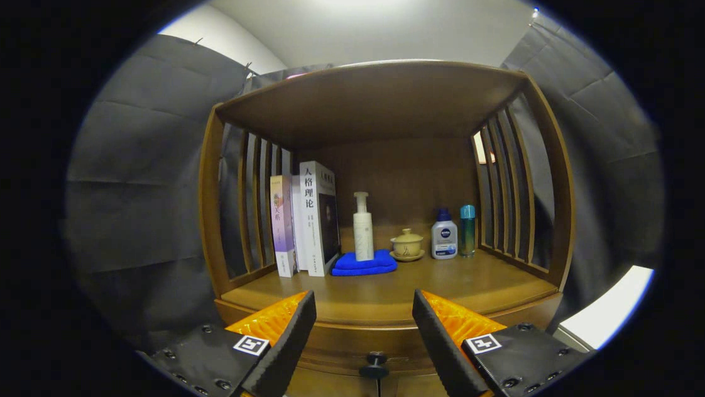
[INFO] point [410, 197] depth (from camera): 54.0cm
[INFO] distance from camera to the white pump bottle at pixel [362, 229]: 45.0cm
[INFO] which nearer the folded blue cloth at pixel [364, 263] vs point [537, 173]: The folded blue cloth at pixel [364, 263]
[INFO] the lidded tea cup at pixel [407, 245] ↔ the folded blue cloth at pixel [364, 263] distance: 11.3cm
